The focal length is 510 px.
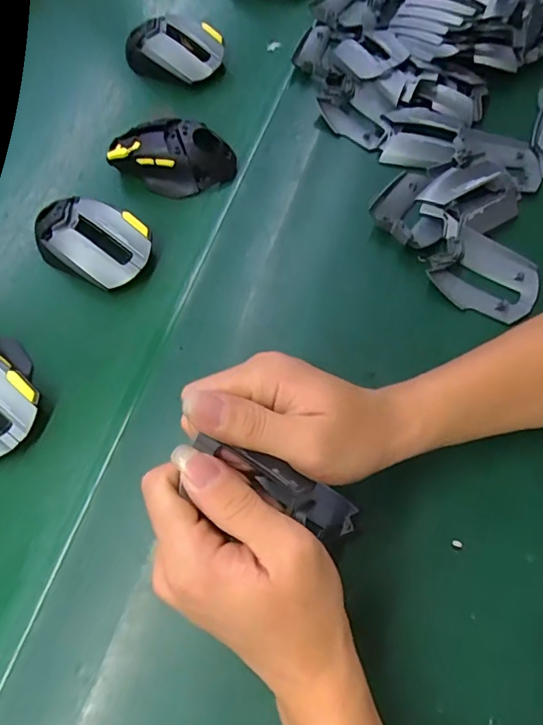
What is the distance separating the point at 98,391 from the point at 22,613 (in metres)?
0.151

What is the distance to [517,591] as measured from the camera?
0.315 meters

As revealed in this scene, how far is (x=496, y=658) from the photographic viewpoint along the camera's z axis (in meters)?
0.300

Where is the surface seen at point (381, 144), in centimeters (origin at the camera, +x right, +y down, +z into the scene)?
(9.8, -19.4, 45.4)

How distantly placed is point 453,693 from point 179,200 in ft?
1.369

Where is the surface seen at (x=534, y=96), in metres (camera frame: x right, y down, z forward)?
(0.245, -0.247, 0.474)

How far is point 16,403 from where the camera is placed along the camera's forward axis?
35.6 cm

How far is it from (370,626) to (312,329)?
206 millimetres

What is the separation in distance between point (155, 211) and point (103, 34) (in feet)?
3.847

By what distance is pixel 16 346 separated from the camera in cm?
39.8

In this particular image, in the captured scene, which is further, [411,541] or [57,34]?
[57,34]

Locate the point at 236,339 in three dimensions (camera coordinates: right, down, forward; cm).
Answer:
(-2.7, -1.8, 39.5)

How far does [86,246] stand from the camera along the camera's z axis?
0.402m

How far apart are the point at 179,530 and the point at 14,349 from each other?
25.7 cm

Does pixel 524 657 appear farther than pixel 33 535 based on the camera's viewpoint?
No

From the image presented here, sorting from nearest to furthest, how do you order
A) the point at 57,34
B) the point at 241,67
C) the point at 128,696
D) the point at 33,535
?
the point at 128,696 < the point at 33,535 < the point at 241,67 < the point at 57,34

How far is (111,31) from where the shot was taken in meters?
1.316

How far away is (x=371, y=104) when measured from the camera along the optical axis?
1.551ft

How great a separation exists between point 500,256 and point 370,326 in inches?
4.56

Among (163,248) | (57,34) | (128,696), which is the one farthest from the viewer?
(57,34)

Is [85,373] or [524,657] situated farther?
[85,373]

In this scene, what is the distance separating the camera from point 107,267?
15.88 inches

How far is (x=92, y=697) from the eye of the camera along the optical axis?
0.294m
